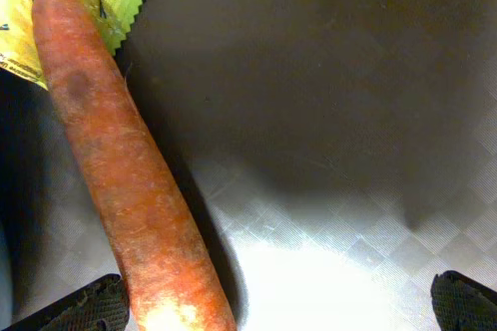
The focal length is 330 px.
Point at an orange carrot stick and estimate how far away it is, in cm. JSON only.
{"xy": [181, 309], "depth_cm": 9.3}
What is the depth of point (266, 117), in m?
0.107
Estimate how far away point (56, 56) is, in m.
0.085
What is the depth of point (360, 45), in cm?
10.1
